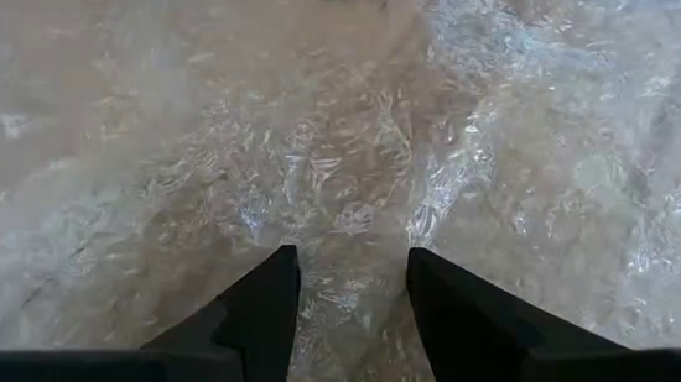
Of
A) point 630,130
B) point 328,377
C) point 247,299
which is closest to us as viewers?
point 247,299

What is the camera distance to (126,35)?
0.403 feet

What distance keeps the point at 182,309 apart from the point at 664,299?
136 millimetres

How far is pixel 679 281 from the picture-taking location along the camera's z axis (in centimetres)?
12.2

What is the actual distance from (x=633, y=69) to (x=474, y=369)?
13.0cm

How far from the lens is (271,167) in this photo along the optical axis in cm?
11.6

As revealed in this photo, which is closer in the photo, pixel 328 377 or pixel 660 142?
pixel 328 377

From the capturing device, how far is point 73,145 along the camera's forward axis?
0.110 meters

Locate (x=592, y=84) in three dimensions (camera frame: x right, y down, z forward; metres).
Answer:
(0.086, -0.036, 0.140)

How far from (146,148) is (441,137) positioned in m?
0.088

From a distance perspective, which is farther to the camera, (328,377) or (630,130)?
(630,130)

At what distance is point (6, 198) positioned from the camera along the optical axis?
4.07 inches

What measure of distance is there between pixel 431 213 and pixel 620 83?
8.6 centimetres

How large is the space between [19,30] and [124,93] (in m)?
0.040

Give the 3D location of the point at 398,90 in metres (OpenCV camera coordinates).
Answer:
(0.018, -0.032, 0.129)

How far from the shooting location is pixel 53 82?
115 mm

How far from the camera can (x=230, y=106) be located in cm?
12.0

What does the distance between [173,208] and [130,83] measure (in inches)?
1.67

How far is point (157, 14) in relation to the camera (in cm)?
12.7

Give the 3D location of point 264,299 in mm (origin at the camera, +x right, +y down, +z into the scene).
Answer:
(-14, 20, 73)

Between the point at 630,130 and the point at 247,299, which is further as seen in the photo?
the point at 630,130

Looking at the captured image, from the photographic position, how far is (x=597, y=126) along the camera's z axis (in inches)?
5.32

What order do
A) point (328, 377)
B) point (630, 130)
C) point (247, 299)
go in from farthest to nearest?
1. point (630, 130)
2. point (328, 377)
3. point (247, 299)
